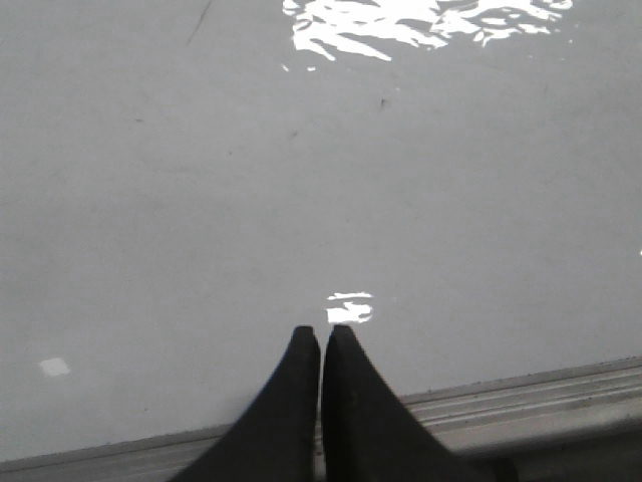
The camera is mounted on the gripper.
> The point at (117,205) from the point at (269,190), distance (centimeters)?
4.5 cm.
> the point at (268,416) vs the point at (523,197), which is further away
The point at (523,197).
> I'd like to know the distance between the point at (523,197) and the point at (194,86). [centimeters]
10.7 cm.
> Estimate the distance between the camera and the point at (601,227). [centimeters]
15.3 cm.
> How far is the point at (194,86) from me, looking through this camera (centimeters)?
15.2 cm.
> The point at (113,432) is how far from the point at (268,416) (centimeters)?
8.7 cm.
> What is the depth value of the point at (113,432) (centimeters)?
14.0 cm.
